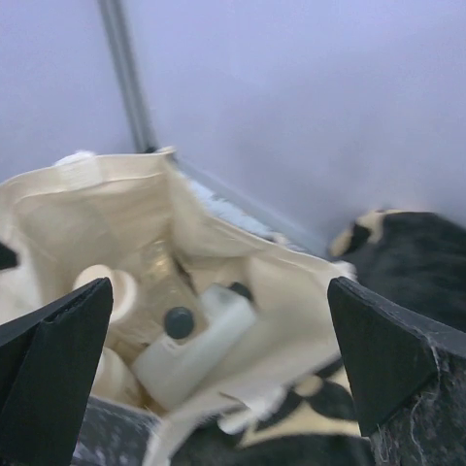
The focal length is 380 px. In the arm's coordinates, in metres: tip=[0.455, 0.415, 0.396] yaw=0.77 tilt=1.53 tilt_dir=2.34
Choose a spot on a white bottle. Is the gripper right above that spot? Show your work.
White bottle: pixel (195, 359)
Where the gripper would land: (229, 429)
Error right in the picture ≈ -0.040 m
Error up in the picture ≈ 0.081 m
Picture right, in the arm's axes = (cos(yaw), sin(yaw)) = (cos(0.77), sin(0.77)) = (0.718, 0.696)
Picture up, in the arm's axes = (-sin(yaw), cos(yaw)) = (-0.696, 0.718)
Move = error right × picture right + error up × picture up = -0.040 × (0.718, 0.696) + 0.081 × (-0.696, 0.718) = (-0.085, 0.030) m
New position = tip + move = (0.455, 0.415) + (-0.085, 0.030) = (0.370, 0.445) m
Length of the move = √((-0.085)² + 0.030²) = 0.090 m
Lined up (within 0.02 m)? 0.090 ≥ 0.02, so no
